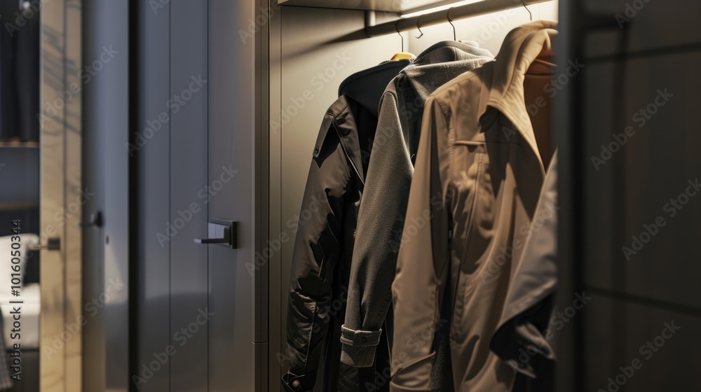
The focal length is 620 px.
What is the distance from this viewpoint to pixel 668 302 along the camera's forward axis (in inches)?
21.0

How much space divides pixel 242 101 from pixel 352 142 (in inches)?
20.1

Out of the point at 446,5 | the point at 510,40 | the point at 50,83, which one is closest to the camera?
the point at 510,40

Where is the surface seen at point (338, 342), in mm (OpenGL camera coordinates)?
(-31, -390, -1641)

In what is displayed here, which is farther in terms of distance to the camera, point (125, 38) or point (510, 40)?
point (125, 38)

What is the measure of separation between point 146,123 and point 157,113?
163 millimetres

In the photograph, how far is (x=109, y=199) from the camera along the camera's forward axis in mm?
3168

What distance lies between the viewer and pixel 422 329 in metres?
1.20

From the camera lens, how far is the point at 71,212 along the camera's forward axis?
131 inches

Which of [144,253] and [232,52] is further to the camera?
[144,253]

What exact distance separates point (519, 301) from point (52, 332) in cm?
308

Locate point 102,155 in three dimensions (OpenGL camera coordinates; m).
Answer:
(-1.30, 0.21, -3.24)

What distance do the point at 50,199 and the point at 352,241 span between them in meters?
2.28

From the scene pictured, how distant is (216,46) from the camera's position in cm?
211

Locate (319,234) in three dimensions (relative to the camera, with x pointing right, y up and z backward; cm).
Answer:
(-8, -10, -155)

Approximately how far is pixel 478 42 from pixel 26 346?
2.62 metres

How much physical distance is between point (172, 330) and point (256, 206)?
104 centimetres

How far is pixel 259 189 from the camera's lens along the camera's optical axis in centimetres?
179

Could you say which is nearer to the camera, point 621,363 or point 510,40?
point 621,363

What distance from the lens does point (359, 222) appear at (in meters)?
1.40

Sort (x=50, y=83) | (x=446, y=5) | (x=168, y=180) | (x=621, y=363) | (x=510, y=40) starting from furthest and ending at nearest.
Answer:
1. (x=50, y=83)
2. (x=168, y=180)
3. (x=446, y=5)
4. (x=510, y=40)
5. (x=621, y=363)

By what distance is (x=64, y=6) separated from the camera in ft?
10.6

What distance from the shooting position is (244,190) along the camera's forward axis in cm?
189
